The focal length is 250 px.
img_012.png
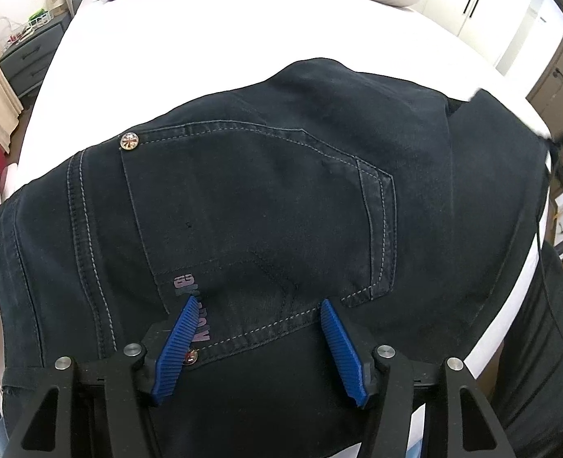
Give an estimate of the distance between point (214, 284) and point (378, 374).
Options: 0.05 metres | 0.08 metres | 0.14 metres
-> 0.08 metres
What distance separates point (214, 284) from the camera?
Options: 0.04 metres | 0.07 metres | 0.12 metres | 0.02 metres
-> 0.12 metres
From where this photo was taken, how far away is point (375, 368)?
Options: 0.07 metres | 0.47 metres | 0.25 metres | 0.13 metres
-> 0.07 metres
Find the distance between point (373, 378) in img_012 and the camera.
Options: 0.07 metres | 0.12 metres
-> 0.07 metres
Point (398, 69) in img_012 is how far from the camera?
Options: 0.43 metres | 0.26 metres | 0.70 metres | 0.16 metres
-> 0.43 metres
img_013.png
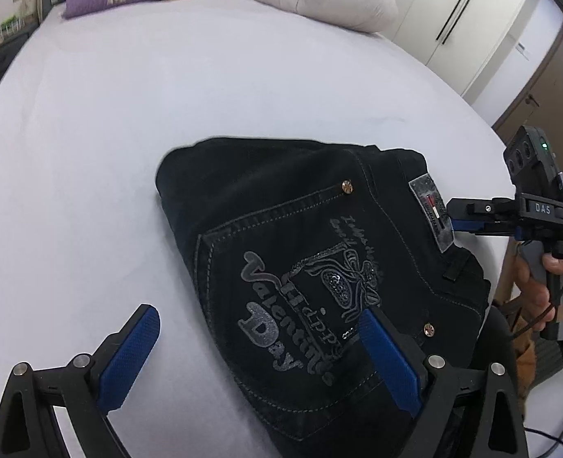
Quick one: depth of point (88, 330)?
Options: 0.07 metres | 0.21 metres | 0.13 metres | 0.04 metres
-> 0.13 metres
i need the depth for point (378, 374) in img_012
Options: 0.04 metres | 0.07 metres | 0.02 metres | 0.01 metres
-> 0.07 metres
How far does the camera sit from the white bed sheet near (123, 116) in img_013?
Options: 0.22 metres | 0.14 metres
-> 0.22 metres
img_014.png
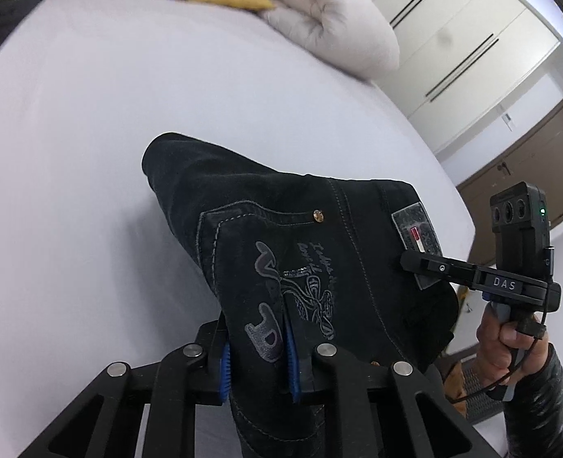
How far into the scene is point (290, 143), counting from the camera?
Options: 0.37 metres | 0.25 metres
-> 0.37 metres
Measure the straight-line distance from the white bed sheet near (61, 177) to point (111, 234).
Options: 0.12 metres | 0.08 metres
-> 0.08 metres
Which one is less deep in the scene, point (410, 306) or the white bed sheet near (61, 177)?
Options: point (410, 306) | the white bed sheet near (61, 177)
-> the white bed sheet near (61, 177)
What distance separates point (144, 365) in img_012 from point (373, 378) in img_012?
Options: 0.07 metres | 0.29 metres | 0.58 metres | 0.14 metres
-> 0.07 metres
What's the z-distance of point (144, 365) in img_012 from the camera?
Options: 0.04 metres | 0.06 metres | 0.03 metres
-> 0.06 metres
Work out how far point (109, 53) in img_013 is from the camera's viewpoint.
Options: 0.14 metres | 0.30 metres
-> 0.30 metres
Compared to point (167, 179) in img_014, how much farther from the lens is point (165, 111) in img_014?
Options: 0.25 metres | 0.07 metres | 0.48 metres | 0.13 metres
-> 0.13 metres
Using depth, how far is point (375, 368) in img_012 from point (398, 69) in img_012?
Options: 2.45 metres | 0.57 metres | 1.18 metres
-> 0.57 metres
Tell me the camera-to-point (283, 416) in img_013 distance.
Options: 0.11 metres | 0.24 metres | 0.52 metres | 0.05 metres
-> 0.11 metres
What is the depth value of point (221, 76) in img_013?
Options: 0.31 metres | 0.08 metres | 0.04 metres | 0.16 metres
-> 0.31 metres
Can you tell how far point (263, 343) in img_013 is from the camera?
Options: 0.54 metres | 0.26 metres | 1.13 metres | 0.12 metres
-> 0.12 metres
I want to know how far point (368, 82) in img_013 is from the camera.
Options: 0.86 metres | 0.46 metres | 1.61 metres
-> 0.46 metres
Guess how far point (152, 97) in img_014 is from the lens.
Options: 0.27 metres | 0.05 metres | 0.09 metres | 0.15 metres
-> 0.27 metres
